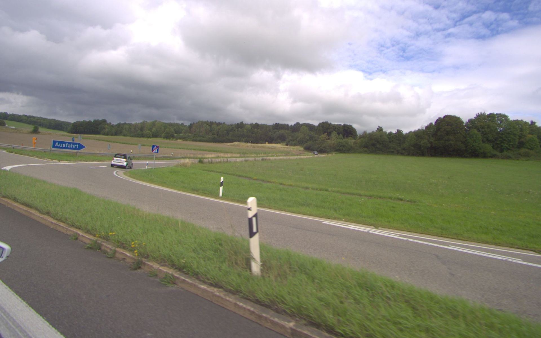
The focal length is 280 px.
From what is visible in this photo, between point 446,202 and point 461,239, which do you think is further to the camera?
point 446,202

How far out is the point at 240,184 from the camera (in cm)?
2019

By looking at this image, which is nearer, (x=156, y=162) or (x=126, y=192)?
(x=126, y=192)

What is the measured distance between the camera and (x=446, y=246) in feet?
26.8

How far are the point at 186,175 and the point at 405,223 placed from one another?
18086mm

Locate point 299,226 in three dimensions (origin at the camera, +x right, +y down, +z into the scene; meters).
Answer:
(0.84, 1.49, 8.60)

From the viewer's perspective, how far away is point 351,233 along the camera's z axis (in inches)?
337

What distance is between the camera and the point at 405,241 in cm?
814

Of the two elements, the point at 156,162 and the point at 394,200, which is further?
the point at 156,162

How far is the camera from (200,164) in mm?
40827

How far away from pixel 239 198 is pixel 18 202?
8.48m

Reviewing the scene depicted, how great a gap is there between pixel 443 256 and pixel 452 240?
3086mm

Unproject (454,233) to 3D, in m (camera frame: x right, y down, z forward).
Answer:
(6.74, 2.00, 10.25)

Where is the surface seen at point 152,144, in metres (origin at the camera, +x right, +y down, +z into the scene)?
(-13.65, -3.60, 31.94)

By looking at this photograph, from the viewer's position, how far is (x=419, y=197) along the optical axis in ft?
63.8

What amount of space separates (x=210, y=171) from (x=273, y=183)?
420 inches

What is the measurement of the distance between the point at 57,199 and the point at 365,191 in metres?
19.5

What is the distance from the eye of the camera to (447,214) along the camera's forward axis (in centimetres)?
1342

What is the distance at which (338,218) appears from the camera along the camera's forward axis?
11.3 meters

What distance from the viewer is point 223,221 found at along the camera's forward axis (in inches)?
310

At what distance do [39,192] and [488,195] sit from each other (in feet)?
91.2

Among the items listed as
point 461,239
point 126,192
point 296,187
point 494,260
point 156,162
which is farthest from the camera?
point 156,162

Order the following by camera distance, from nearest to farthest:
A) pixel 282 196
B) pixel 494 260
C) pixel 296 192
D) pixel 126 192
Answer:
pixel 494 260 → pixel 126 192 → pixel 282 196 → pixel 296 192
